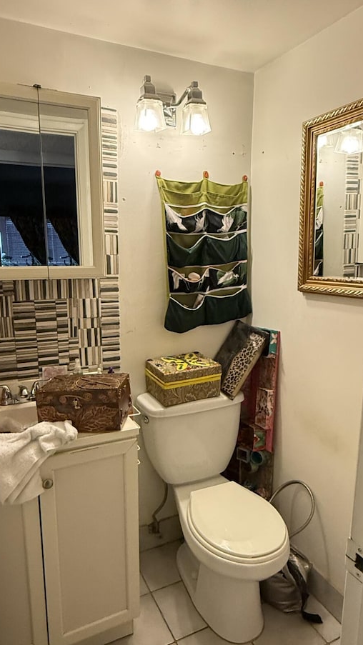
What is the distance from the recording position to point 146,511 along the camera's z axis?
6.80 feet

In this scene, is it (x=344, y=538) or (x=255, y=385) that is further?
(x=255, y=385)

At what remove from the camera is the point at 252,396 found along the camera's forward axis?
2121mm

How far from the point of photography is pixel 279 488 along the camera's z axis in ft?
6.44

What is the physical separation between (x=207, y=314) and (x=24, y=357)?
2.68ft

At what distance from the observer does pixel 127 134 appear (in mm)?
1783

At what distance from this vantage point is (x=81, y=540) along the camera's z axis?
1442 millimetres

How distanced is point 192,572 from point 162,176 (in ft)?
5.62

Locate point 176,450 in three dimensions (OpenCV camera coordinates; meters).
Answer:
(-0.02, 0.55, 1.84)

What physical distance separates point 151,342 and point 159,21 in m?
1.21

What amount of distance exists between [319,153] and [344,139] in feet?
0.39

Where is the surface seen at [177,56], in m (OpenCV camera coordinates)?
(-0.02, -1.09, 1.83)

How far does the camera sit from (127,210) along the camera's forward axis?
1827 millimetres

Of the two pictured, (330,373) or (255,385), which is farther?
(255,385)

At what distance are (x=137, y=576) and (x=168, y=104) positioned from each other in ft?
6.08

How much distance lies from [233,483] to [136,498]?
535 millimetres

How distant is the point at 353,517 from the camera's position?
0.69 meters

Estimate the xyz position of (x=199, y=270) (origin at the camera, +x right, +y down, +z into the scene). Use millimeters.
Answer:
(79, -233, 1957)

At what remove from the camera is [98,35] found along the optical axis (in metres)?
1.66

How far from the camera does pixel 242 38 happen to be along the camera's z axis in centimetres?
167

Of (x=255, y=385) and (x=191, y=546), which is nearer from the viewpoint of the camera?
(x=191, y=546)
